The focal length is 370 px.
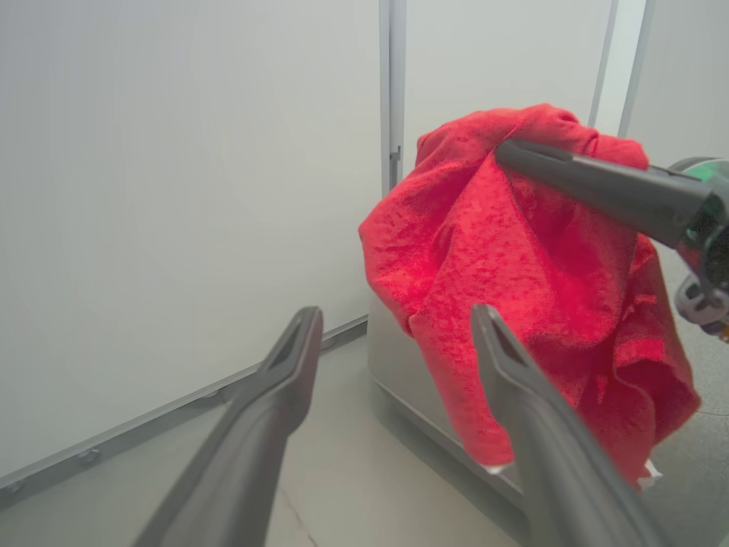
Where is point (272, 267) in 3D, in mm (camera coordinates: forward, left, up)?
(780, 187, 12)

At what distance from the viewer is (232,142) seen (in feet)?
2.100

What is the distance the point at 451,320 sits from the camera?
141 mm

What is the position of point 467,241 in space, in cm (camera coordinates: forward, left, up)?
(14.6, -4.1, 1.3)

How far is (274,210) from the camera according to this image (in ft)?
2.415

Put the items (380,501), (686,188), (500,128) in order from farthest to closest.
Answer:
(380,501) > (500,128) > (686,188)

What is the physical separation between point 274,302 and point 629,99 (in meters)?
1.374

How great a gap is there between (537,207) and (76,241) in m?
0.632

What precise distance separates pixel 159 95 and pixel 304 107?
9.46 inches

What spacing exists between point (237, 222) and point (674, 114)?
1.365 meters

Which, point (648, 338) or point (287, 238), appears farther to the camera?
point (287, 238)

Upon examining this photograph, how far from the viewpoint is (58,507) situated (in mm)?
632

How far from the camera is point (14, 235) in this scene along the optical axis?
1.675ft

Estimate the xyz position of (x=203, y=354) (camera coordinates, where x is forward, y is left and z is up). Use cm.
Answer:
(75.3, 30.9, -15.7)

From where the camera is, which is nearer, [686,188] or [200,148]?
[686,188]

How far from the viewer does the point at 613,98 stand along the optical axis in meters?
1.243

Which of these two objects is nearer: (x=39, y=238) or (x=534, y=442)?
(x=534, y=442)

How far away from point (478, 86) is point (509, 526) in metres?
0.981

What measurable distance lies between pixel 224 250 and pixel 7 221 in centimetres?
28.9

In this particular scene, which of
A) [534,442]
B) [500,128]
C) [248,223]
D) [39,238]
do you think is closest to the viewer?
[534,442]

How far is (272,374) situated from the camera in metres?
0.085

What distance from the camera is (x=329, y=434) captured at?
73.0 cm

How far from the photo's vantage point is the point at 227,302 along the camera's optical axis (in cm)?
74.4
